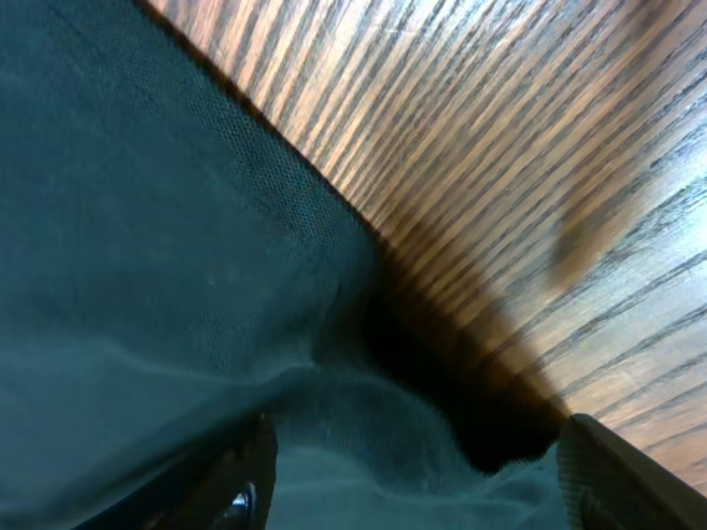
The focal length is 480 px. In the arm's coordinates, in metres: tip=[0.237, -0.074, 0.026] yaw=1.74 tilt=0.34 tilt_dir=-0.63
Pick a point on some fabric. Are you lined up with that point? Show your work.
Fabric: pixel (162, 256)
Where the gripper would land: (450, 316)
Error right in the picture ≈ -0.083 m
Error up in the picture ≈ 0.004 m
Picture right, in the arm's axes = (cos(yaw), sin(yaw)) = (cos(1.74), sin(1.74)) = (-0.168, 0.986)
Picture up, in the arm's axes = (-sin(yaw), cos(yaw)) = (-0.986, -0.168)
Move = error right × picture right + error up × picture up = -0.083 × (-0.168, 0.986) + 0.004 × (-0.986, -0.168) = (0.010, -0.083) m
Goal = tip + move = (0.237, -0.074) + (0.010, -0.083) = (0.247, -0.157) m
Length of the move = √(0.010² + (-0.083)²) = 0.084 m
Lined up (within 0.02 m)? 0.084 ≥ 0.02, so no
